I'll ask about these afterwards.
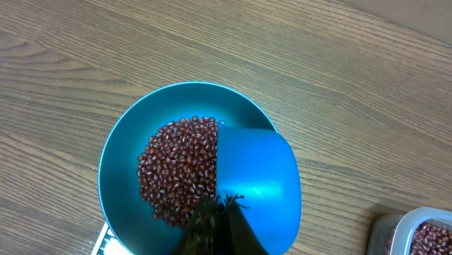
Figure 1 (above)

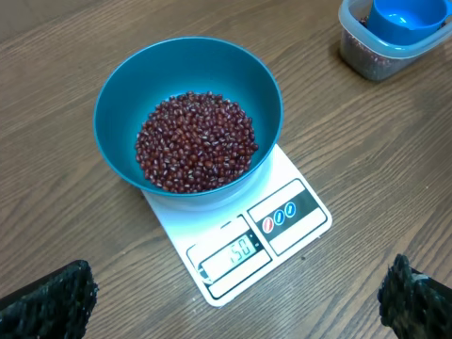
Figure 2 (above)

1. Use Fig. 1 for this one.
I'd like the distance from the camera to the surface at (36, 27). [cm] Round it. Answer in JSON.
{"value_cm": 32}
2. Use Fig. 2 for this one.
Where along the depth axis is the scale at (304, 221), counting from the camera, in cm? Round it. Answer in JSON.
{"value_cm": 31}
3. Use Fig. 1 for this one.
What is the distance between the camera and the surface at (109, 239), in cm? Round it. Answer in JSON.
{"value_cm": 26}
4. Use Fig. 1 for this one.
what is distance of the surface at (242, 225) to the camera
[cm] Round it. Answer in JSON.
{"value_cm": 7}
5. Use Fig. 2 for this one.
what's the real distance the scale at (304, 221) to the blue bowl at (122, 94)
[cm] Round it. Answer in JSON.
{"value_cm": 22}
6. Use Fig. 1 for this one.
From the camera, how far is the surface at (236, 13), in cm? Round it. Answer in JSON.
{"value_cm": 35}
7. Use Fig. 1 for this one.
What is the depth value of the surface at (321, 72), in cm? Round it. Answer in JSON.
{"value_cm": 34}
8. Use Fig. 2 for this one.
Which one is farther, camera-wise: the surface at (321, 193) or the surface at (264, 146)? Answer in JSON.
{"value": "surface at (321, 193)"}
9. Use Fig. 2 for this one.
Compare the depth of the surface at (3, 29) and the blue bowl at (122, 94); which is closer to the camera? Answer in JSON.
{"value": "blue bowl at (122, 94)"}
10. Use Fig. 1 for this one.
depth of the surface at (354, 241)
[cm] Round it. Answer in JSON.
{"value_cm": 30}
